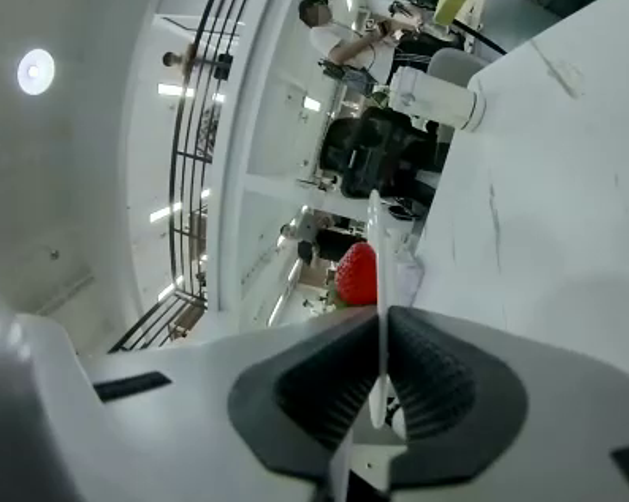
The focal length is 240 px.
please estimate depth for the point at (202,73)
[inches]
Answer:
112.2 in
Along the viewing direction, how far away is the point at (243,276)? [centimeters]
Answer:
443.0 cm
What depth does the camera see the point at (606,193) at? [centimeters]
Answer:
9.6 cm
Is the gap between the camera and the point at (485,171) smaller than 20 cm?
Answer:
no
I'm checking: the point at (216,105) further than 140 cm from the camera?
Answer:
yes
